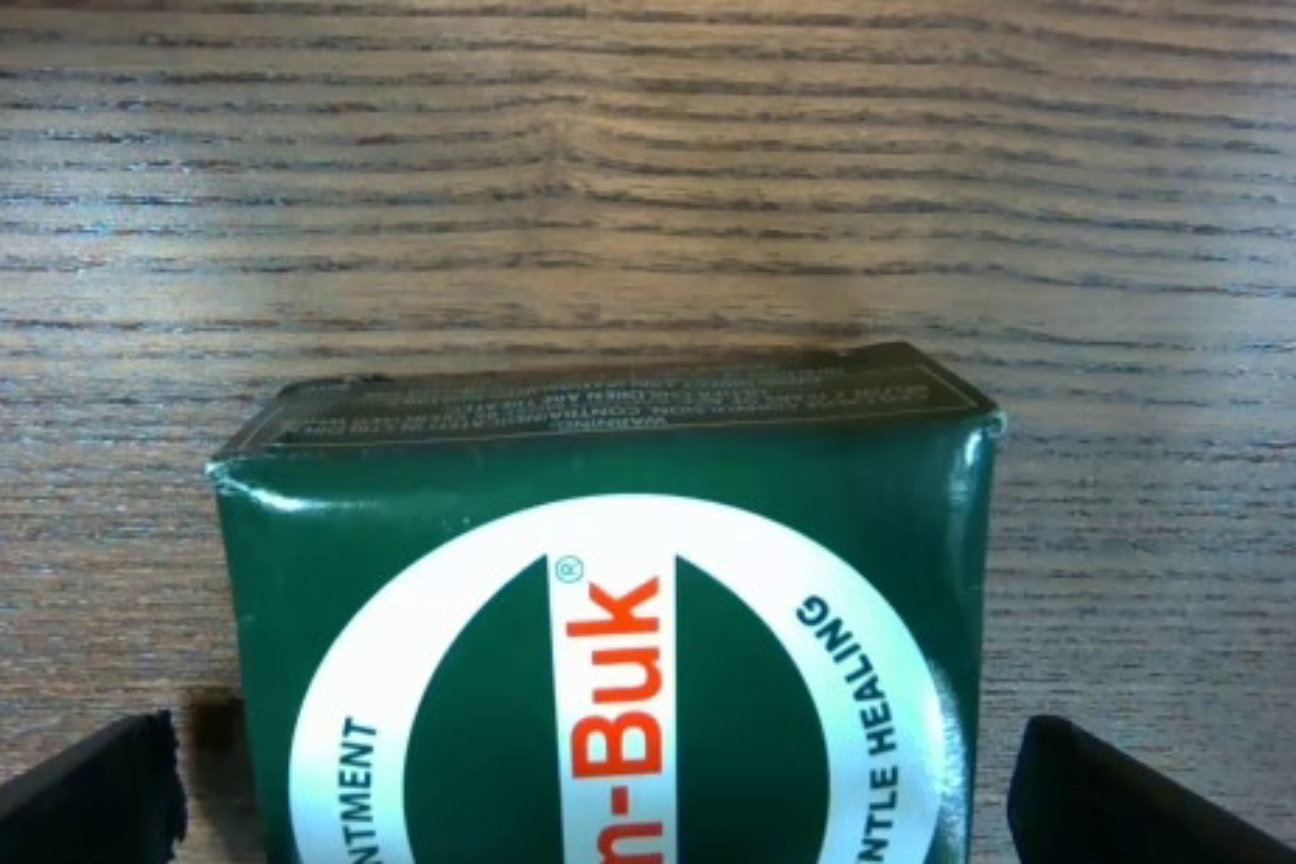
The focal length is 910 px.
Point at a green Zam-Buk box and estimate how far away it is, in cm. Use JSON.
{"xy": [610, 579], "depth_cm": 7.5}
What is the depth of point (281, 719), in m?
0.08
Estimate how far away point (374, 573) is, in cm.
7.4
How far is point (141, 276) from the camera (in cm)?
9.5
